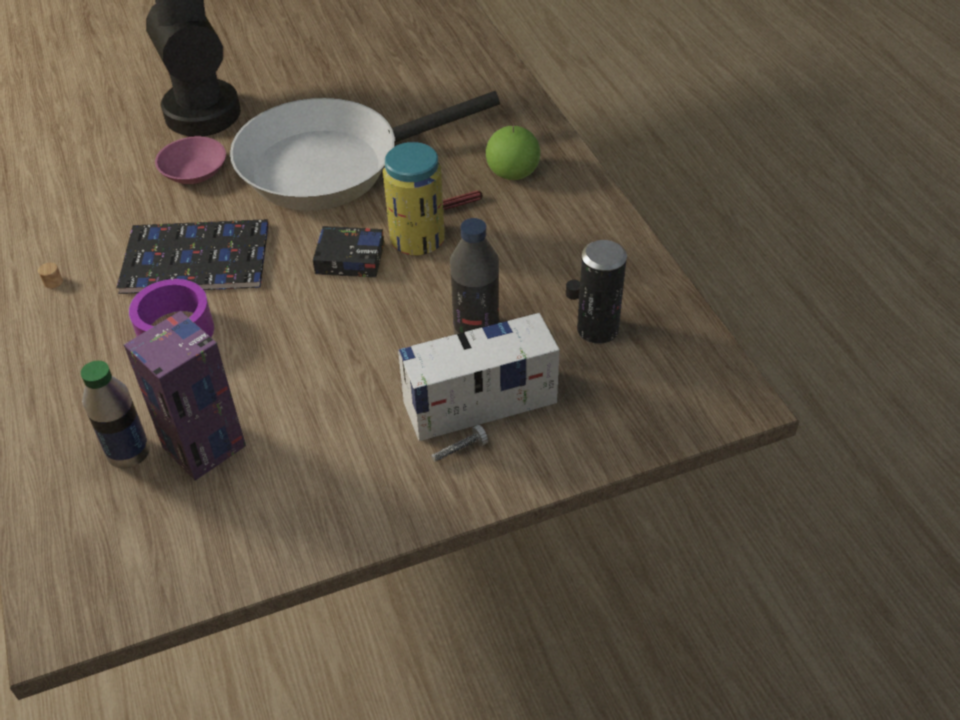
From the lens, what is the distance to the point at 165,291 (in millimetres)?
1389

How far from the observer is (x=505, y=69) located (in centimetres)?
179.4

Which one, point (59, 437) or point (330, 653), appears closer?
point (59, 437)

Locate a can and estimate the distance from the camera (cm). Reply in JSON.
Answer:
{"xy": [601, 291], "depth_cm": 129.3}

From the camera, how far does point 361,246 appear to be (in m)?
1.458

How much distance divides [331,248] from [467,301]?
0.818 feet

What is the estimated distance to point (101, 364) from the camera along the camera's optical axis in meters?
1.164

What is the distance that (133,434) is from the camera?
1217 millimetres

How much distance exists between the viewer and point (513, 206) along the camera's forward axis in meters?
1.552

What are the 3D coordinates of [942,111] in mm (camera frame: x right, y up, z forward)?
(1266, 680, 2959)

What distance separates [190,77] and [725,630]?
128.3cm

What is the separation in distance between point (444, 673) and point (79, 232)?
0.942m

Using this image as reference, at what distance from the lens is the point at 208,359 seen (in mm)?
1139

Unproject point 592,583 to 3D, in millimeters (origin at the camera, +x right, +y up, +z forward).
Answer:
(206, -409, 1979)

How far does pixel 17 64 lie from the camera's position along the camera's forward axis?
1.831 metres

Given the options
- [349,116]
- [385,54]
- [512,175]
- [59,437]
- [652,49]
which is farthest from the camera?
[652,49]

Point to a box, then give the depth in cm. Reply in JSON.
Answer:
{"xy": [479, 376], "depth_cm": 121.7}

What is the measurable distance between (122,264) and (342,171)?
0.349 m

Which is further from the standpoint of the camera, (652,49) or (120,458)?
(652,49)
